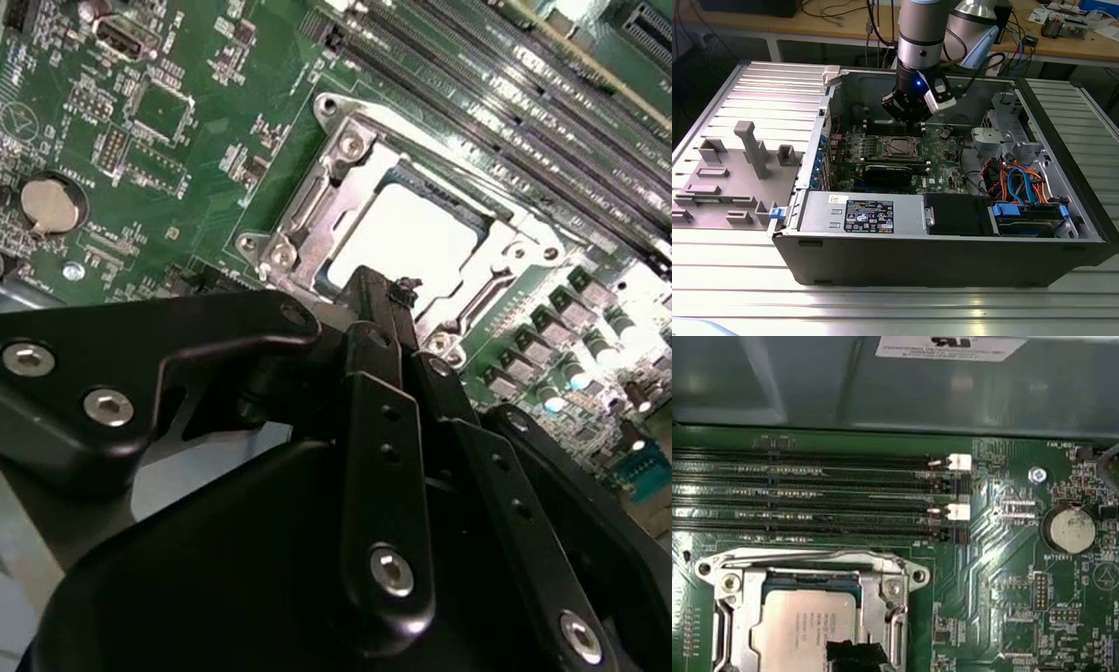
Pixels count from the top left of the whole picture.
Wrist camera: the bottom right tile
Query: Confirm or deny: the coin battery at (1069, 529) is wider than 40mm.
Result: No
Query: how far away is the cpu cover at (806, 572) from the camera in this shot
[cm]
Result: Around 20.3cm.
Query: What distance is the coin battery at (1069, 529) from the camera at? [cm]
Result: 20.7cm or so.
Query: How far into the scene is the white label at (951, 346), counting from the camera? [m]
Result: Depth: 0.104m.
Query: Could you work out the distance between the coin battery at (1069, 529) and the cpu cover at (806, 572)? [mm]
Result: Around 115mm, point to point.
